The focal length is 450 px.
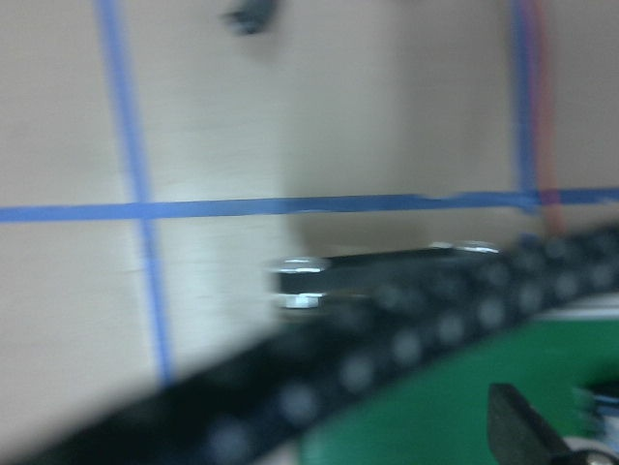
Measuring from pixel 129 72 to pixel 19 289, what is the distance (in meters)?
0.16

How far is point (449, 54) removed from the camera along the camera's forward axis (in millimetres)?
264

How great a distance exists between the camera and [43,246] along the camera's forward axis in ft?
0.94

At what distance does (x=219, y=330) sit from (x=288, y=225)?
0.09 metres

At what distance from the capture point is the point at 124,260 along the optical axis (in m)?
0.29

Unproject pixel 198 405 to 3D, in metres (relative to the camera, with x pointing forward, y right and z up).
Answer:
(0.140, -0.035, -0.053)

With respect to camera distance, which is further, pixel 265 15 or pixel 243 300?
pixel 243 300

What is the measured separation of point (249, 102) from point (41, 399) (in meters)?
0.25

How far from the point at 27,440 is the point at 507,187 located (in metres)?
0.37

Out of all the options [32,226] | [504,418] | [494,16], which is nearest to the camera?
[504,418]

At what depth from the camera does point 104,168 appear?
27.8 cm

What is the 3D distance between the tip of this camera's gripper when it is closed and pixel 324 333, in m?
0.05

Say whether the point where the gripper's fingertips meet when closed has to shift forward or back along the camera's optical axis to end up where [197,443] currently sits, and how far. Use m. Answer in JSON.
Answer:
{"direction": "back", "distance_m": 0.032}

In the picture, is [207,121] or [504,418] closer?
[504,418]

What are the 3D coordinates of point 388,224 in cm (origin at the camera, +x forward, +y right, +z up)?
(28.2, 4.8, 0.6)

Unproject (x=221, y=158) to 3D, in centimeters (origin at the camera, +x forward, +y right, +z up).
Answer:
(27.6, -5.6, 4.7)

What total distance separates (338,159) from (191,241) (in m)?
0.11

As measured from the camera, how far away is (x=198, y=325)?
29.6 centimetres

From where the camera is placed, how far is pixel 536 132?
0.27 meters

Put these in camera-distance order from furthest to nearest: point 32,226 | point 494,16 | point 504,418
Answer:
point 32,226, point 494,16, point 504,418

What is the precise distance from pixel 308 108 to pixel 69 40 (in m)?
0.15

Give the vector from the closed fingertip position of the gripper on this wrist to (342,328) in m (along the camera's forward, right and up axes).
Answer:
(0.048, 0.002, 0.014)

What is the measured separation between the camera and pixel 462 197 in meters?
0.28

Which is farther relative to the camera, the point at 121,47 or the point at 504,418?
the point at 121,47

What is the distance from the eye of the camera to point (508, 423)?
0.423ft

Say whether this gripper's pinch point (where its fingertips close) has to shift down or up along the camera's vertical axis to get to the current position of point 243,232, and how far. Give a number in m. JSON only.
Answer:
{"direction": "up", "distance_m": 0.058}

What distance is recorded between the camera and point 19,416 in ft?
1.02
